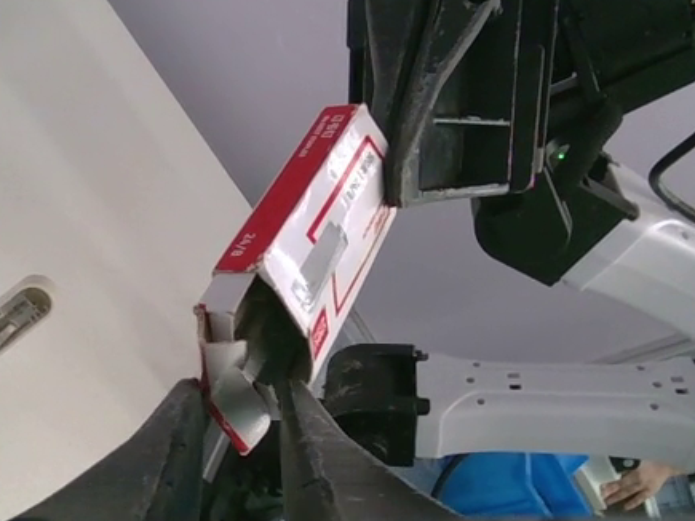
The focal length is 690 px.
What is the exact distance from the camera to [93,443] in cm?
41.2

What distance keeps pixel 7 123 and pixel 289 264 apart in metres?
0.40

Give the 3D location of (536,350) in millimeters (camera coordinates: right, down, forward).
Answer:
(219, 109, 848)

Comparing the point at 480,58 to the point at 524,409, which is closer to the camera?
the point at 480,58

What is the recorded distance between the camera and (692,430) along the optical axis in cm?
45.8

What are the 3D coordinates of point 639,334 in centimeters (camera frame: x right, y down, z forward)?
(32.4, 8.6, 82.1)

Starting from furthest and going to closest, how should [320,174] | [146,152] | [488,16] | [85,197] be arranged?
[146,152]
[85,197]
[488,16]
[320,174]

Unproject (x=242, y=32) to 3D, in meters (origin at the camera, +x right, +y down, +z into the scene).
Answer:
(-0.108, -0.228, 0.702)

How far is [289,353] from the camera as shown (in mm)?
152

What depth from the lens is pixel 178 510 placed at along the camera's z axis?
0.269 ft

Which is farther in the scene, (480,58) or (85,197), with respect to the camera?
(85,197)

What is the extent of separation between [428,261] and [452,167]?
57.1 cm

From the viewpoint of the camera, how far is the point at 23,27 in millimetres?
522

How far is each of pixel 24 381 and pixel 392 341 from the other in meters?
0.54

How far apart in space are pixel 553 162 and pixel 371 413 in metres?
0.21

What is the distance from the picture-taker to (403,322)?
0.85 meters

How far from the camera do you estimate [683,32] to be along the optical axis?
0.32 m

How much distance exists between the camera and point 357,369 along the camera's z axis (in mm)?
507

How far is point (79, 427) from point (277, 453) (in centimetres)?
16.4

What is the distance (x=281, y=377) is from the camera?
0.15 m

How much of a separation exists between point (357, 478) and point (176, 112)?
633 mm

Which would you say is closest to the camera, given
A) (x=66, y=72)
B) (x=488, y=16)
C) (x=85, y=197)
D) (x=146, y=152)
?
(x=488, y=16)

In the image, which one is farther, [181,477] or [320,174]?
[320,174]
